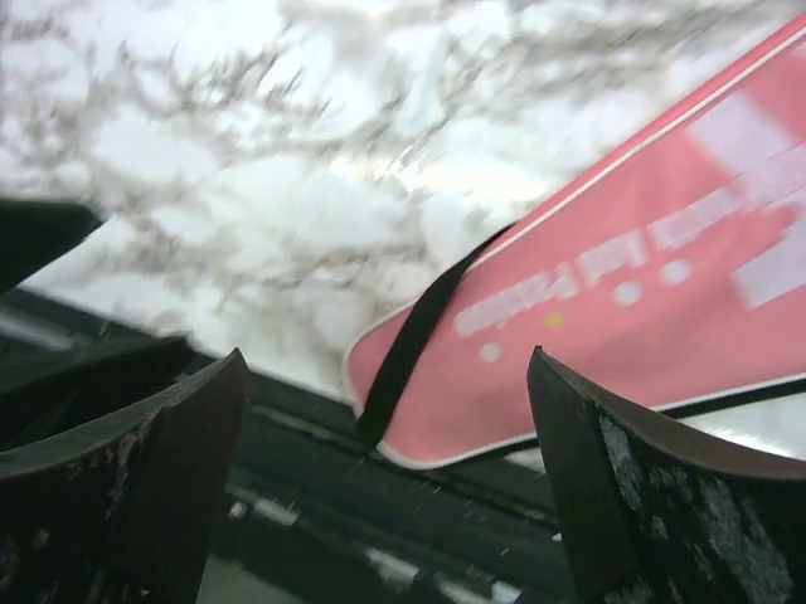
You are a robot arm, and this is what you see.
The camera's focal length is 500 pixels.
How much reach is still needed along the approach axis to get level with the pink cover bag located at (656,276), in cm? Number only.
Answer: 8.7
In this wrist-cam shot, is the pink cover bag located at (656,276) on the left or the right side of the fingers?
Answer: right
